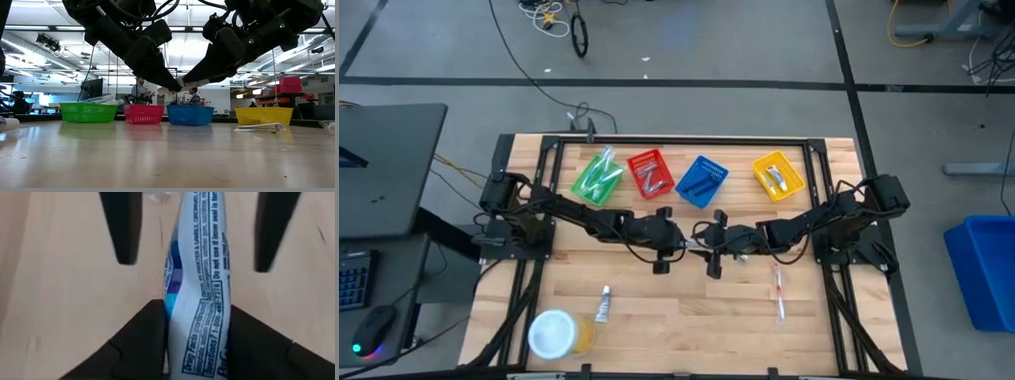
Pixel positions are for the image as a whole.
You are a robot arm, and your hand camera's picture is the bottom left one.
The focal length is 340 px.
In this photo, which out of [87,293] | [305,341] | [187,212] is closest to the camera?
[187,212]

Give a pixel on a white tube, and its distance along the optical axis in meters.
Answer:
[195,304], 0.090 meters

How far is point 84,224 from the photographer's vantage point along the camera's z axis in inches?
9.13

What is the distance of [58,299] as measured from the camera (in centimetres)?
20.8

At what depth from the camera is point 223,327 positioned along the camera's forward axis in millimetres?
88

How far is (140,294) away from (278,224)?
0.402 ft

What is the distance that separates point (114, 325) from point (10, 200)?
5.32 inches

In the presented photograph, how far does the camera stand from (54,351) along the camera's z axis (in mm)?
193

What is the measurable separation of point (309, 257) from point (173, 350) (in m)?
0.15

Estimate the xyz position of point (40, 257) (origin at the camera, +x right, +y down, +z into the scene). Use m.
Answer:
(-0.085, -0.019, 0.223)

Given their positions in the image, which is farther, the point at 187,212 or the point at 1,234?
the point at 1,234

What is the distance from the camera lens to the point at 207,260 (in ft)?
0.30

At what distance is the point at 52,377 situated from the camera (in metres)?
0.19

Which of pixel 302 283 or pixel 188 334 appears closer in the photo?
pixel 188 334

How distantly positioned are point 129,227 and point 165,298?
23 mm

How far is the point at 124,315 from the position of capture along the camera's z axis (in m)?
0.20

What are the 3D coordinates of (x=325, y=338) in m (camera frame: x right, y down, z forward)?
(0.084, 0.028, 0.184)

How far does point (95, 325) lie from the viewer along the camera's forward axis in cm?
19.8
